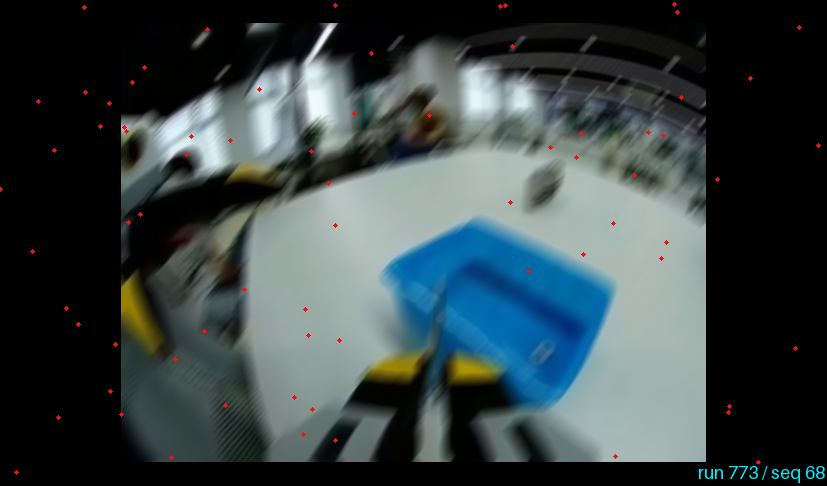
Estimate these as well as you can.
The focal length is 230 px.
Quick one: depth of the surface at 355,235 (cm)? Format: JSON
{"answer_cm": 35.4}
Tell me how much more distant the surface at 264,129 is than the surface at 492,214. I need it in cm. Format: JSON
{"answer_cm": 255.3}
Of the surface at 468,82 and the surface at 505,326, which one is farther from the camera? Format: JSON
{"answer": "surface at 468,82"}
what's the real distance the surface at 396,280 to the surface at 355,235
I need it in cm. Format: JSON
{"answer_cm": 19.7}
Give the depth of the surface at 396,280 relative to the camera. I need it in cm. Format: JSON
{"answer_cm": 17.8}
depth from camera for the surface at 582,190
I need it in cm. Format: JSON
{"answer_cm": 45.6}
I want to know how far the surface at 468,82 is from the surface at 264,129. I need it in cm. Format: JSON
{"answer_cm": 438.2}
